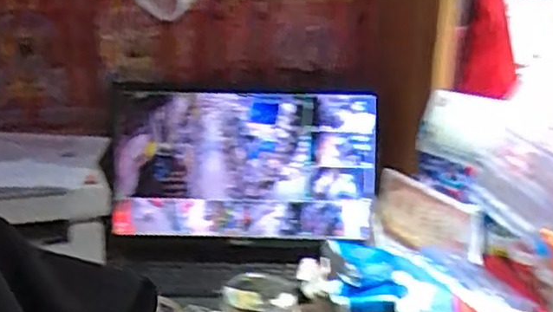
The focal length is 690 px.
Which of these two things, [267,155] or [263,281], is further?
[267,155]

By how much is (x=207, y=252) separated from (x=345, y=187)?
10.93 inches

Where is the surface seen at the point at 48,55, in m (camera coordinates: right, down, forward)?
(-0.421, -0.185, 1.267)

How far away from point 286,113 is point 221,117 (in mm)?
123

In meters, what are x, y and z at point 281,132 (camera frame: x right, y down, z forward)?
(0.009, -0.044, 1.263)

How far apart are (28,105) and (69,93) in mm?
94

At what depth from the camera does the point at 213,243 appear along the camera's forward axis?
4.136ft

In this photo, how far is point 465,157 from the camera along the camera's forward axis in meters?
1.016

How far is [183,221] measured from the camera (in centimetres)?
127.5

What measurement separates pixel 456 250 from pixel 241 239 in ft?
1.463

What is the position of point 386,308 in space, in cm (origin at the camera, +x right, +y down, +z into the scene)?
(12.7, 17.8, 80.2)

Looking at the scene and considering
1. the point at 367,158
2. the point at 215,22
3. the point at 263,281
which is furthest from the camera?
the point at 215,22

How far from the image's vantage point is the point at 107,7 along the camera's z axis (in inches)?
48.07

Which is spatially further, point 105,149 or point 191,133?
point 191,133

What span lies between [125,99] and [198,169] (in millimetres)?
202

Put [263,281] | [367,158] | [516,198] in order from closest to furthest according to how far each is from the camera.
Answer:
[516,198], [263,281], [367,158]

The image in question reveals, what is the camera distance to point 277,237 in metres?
1.273

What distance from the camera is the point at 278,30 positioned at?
1.323 metres

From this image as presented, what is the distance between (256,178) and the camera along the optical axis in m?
1.267

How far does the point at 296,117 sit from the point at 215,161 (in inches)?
6.75

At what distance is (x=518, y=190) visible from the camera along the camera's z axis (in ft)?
2.759

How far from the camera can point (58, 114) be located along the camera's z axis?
1.408m

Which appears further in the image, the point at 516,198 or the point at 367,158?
the point at 367,158
